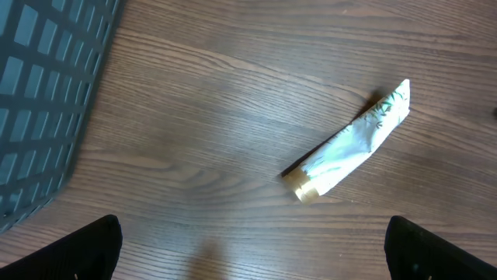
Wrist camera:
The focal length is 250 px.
Where does the grey plastic basket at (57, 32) lie vertically with respect to the gripper's line of approach, according to the wrist camera, in centimeters? Number only. Count down as positive. -6.2
How far is the grey plastic basket laterally from where the fingertips are, in centimeters? Number only. Count right as positive. -15.4
How far to go forward till I'm level with the grey plastic basket, in centimeters? Number only. 14.8
